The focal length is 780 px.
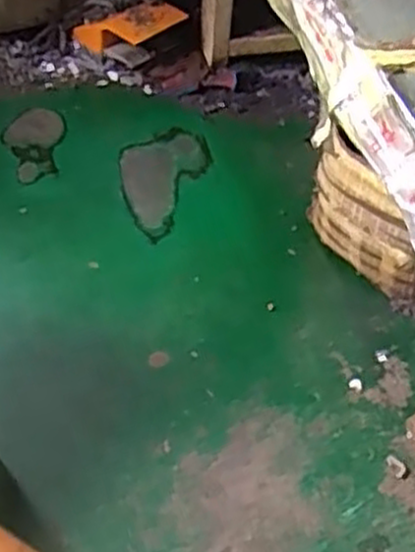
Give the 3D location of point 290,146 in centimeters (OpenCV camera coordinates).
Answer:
(18.0, -28.1, 167.4)

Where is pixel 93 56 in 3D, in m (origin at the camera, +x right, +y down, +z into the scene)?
(-0.264, -0.514, 1.814)

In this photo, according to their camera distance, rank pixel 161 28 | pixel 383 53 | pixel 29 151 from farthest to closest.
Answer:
pixel 161 28 → pixel 29 151 → pixel 383 53

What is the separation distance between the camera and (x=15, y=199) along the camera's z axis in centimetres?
153.0

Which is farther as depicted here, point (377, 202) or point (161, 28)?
point (161, 28)

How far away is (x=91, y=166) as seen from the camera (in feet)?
5.22

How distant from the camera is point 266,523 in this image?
3.621ft

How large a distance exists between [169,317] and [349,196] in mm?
374

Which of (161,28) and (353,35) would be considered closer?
(353,35)

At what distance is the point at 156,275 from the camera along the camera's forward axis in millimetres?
1401

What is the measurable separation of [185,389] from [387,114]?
2.339ft

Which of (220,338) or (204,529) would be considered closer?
(204,529)

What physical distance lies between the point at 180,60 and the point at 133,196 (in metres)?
0.46

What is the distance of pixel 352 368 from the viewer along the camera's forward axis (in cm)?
129.8

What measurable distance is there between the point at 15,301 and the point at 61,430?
0.894ft

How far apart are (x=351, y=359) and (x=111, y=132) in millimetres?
724

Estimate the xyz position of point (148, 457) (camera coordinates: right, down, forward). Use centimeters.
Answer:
(-8.6, 26.4, 116.2)

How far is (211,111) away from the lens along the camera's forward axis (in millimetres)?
1754

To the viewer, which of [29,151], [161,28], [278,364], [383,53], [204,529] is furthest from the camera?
[161,28]

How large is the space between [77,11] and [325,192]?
0.81 metres

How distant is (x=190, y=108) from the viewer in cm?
175.1

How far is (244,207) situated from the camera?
1539 mm

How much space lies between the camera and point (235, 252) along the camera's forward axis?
145.8 centimetres
